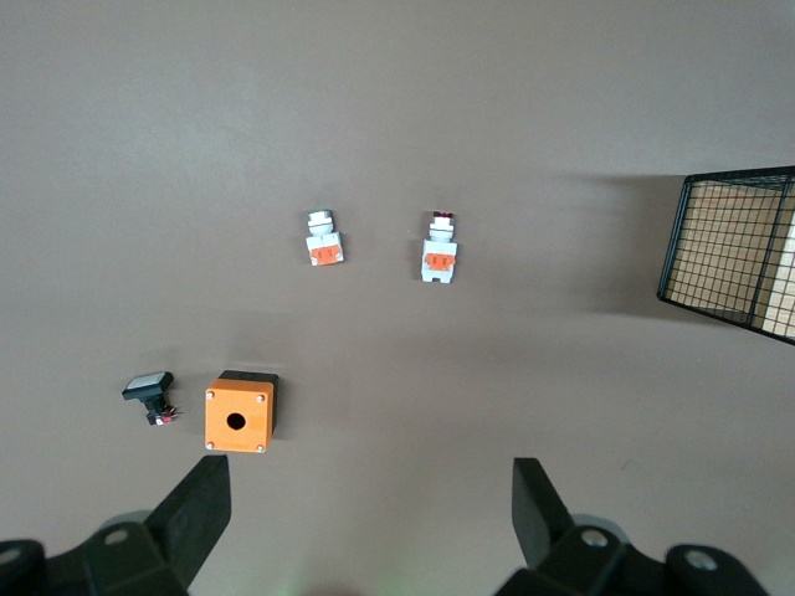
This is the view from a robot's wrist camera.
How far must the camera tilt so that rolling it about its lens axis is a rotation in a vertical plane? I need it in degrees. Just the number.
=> 78
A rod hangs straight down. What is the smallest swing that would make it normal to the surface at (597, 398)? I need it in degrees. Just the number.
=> 0
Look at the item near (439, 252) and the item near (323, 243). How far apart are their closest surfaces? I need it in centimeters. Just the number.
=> 9.2
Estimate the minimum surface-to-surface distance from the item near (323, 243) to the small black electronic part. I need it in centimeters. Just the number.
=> 23.3
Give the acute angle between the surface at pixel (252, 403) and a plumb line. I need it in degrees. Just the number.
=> 89
